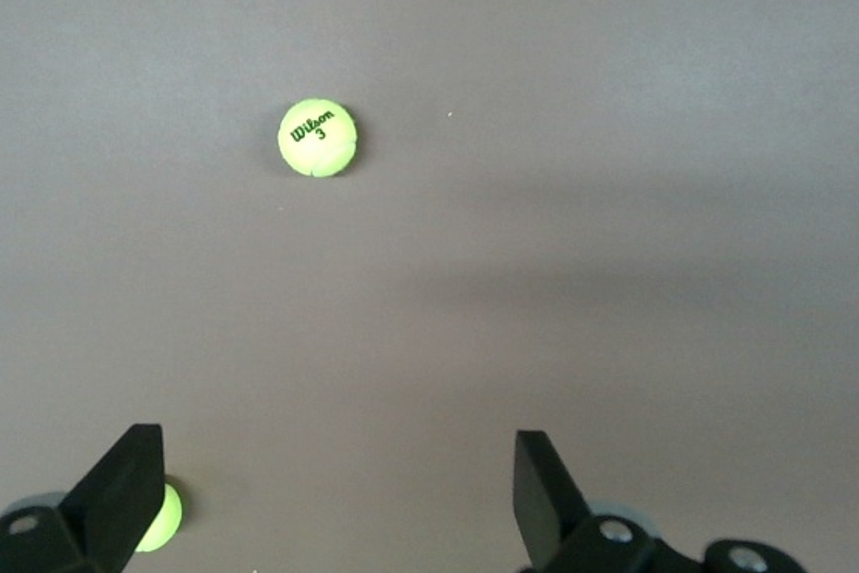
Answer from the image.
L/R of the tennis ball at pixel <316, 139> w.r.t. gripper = left
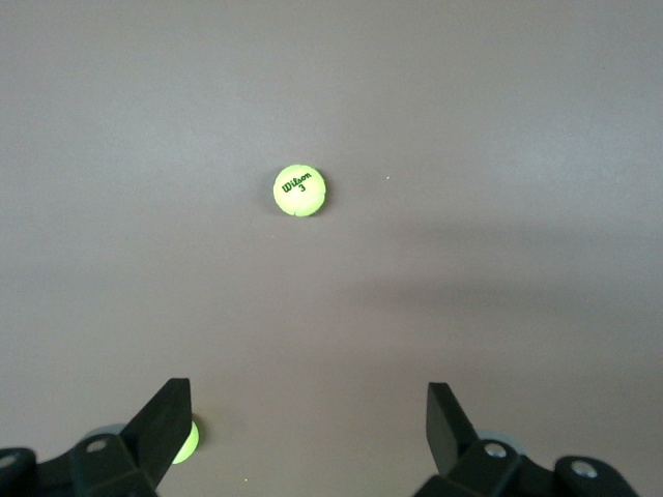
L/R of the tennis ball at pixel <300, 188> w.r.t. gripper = left
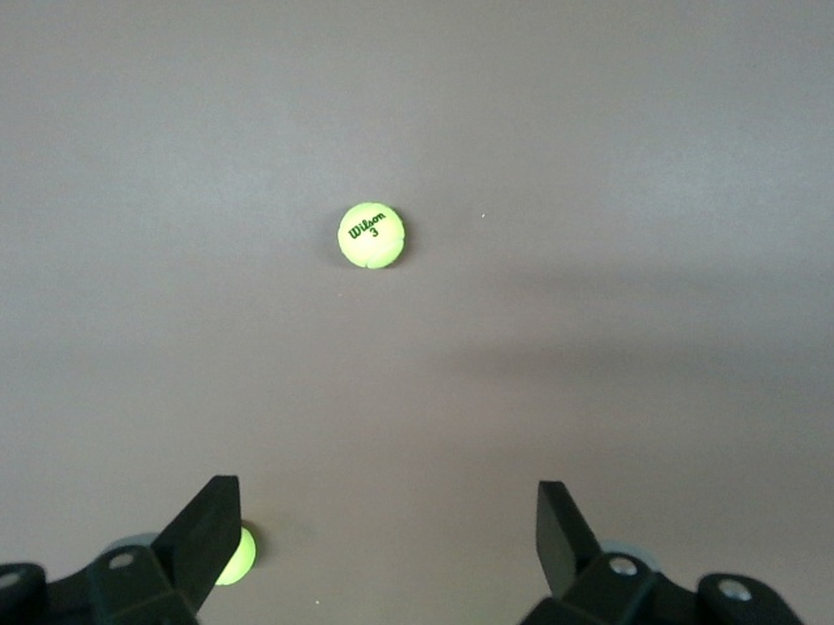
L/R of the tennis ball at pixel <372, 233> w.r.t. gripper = left
